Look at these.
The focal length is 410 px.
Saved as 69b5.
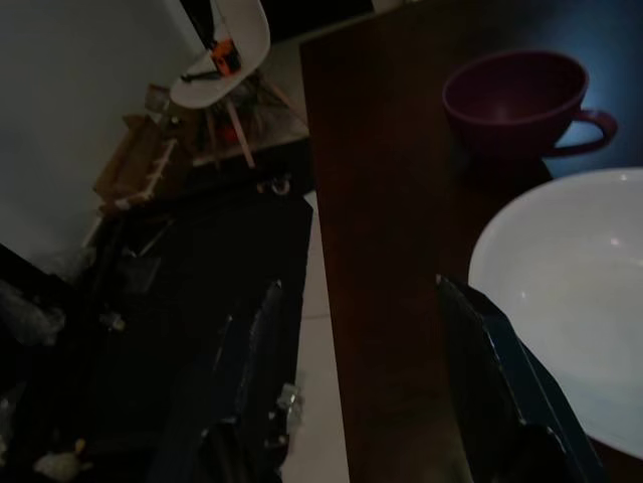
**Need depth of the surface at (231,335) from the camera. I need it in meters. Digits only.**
0.081

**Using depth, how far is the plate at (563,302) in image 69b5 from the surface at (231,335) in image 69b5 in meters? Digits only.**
0.211

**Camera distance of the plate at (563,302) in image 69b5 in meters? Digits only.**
0.227

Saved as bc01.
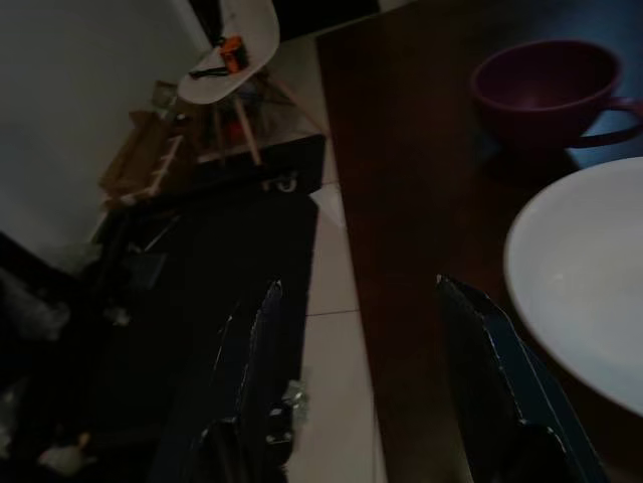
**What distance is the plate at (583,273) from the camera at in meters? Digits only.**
0.232

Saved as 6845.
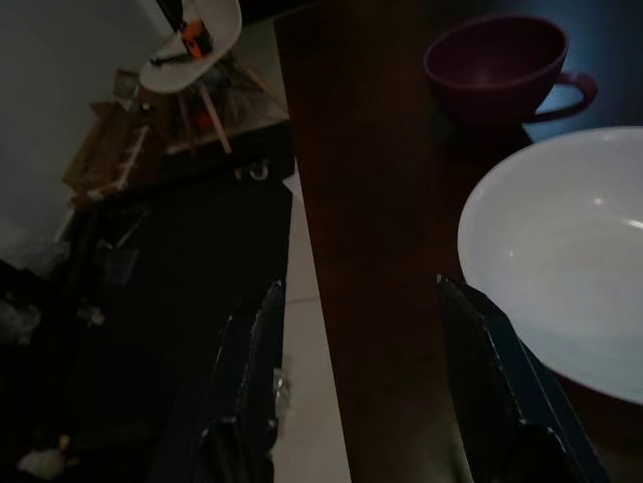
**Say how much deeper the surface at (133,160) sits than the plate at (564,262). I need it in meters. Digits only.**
1.117

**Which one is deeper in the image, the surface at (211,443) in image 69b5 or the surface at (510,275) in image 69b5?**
surface at (510,275) in image 69b5

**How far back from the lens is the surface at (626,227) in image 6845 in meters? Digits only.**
0.224

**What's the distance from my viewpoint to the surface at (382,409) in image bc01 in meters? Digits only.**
0.226

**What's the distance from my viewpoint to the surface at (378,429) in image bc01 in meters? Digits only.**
0.220

